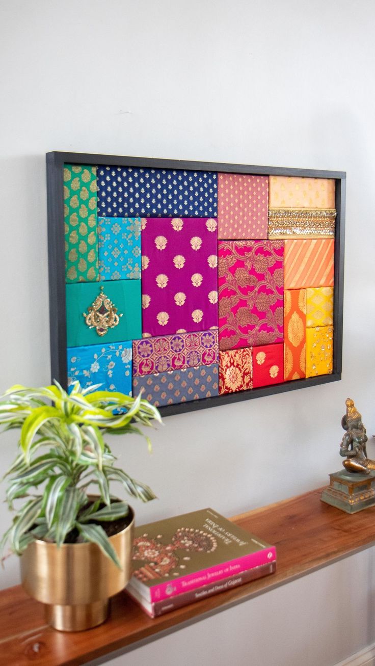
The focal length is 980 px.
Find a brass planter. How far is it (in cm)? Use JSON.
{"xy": [76, 579], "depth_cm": 164.3}
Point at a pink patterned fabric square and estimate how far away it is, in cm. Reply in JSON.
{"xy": [179, 275], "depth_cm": 203.0}
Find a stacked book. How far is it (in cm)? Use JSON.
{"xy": [194, 561], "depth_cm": 184.6}
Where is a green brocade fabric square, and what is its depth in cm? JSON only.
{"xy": [81, 223], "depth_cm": 187.5}
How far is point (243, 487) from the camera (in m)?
2.247
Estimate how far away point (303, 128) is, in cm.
226.5
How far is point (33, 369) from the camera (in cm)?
189.2
